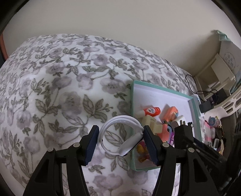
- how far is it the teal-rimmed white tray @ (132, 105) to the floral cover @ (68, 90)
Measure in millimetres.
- about 175mm
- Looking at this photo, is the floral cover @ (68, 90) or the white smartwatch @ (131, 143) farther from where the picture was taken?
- the floral cover
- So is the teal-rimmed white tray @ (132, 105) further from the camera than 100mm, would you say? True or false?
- true
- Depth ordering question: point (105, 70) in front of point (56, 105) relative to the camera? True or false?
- false
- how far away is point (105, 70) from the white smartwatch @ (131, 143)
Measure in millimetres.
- about 231mm
